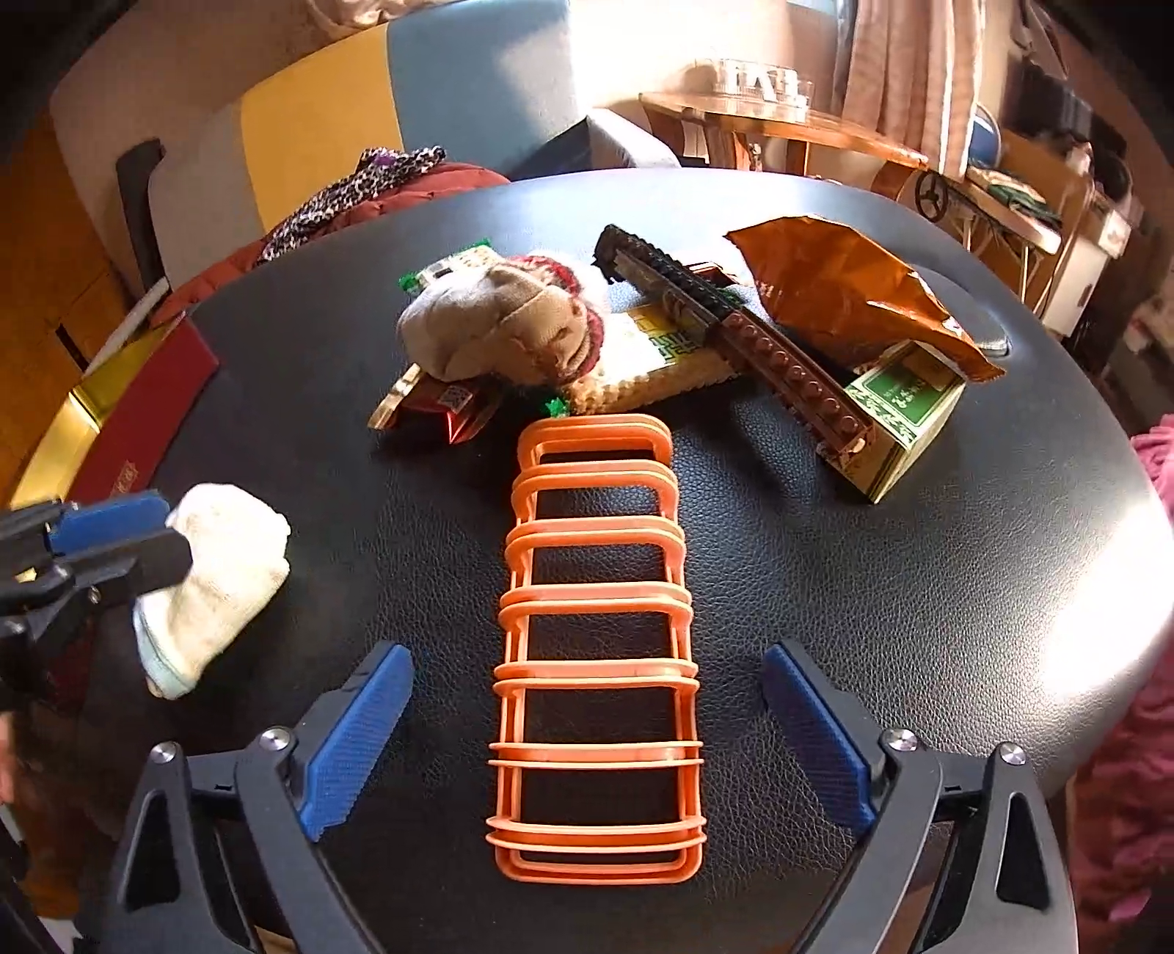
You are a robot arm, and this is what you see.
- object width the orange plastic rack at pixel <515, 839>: 47 mm
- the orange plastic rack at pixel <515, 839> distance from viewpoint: 82 mm
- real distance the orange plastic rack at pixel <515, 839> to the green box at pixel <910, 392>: 184 mm
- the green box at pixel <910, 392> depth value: 128 mm
